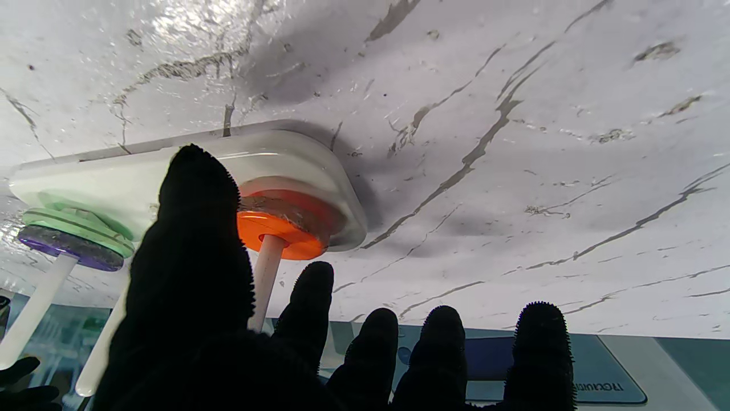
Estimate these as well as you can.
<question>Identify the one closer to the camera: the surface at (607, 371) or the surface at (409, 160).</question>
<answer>the surface at (409, 160)</answer>
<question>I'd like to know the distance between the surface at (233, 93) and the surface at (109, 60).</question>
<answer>about 0.043 m</answer>
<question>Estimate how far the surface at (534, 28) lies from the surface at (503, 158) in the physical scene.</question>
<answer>about 0.046 m</answer>
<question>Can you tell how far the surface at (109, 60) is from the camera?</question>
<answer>about 0.105 m</answer>
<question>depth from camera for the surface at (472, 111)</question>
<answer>about 0.100 m</answer>
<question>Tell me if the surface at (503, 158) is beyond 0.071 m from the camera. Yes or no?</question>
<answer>yes</answer>
